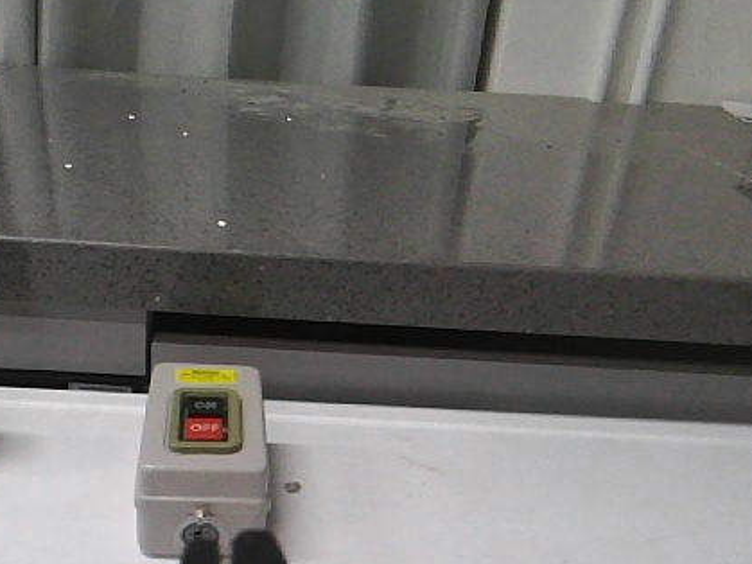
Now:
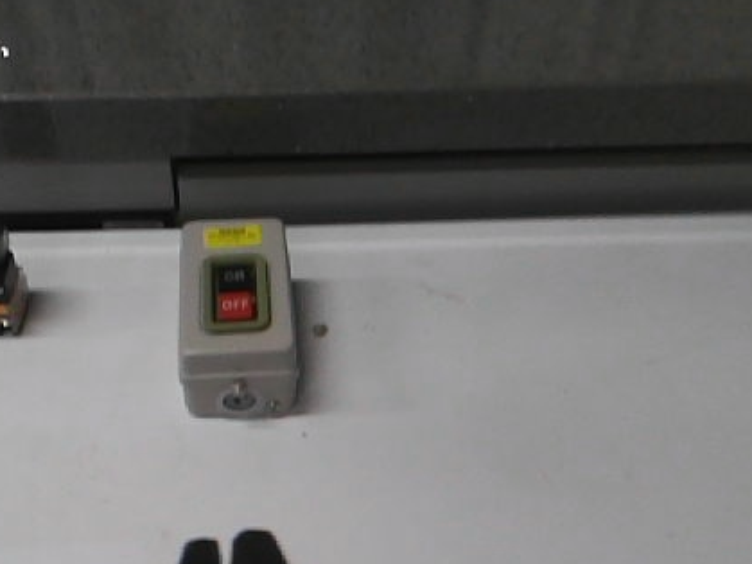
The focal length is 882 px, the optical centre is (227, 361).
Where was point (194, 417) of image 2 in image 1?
[146, 557]
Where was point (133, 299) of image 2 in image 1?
[92, 448]
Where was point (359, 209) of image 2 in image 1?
[336, 391]
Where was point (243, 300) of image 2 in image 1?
[213, 425]
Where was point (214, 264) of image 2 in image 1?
[185, 395]
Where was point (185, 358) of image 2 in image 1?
[144, 474]
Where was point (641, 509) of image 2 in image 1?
out of view
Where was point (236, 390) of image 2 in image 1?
[198, 518]
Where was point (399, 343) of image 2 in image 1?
[379, 507]
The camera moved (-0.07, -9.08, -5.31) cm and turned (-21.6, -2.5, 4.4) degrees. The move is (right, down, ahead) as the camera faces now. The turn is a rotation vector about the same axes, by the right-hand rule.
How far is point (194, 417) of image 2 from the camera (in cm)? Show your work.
Same point in image 1: (146, 557)
Lens distortion: small
Without the rotation = (146, 557) rotated by (21.6, 2.5, -4.4) degrees = (188, 224)
Shift in y = 224 - 417 = -193 px
Pixels from centre = 224 - 361 = -137 px
Depth = (focal length · move down - pixels from centre · move ahead) / shift = (882 · (-9.08) - (-137) · (-5.31)) / (-193) = (-8008.56 - 727.47) / (-193) = -8736.03 / (-193) = 45.3 cm
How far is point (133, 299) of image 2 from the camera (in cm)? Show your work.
Same point in image 1: (92, 448)
Lens distortion: small
Without the rotation = (92, 448) rotated by (21.6, 2.5, -4.4) degrees = (122, 119)
Shift in y = 119 - 299 = -180 px
Pixels from centre = 119 - 361 = -242 px
Depth = (focal length · move down - pixels from centre · move ahead) / shift = (882 · (-9.08) - (-242) · (-5.31)) / (-180) = (-8008.56 - 1285.02) / (-180) = -9293.58 / (-180) = 51.6 cm
